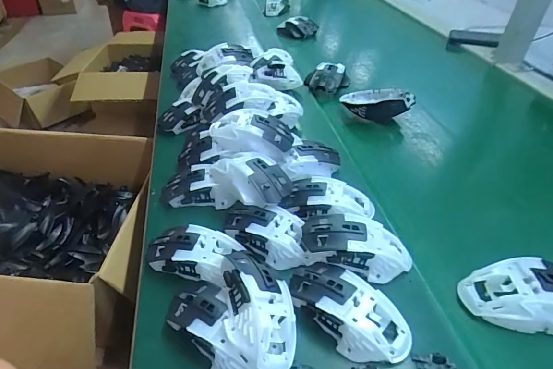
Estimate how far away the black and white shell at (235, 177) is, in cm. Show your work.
Edge pixels: (162, 189), (291, 181)
True size ≈ 16.8 cm
Size in the image = sqrt((291 - 162)^2 + (189 - 181)^2) = 129 px
Focal length ≈ 370 px
Depth = focal length * true size / size in the image = 370 * 16.8 / 129 = 48.2 cm
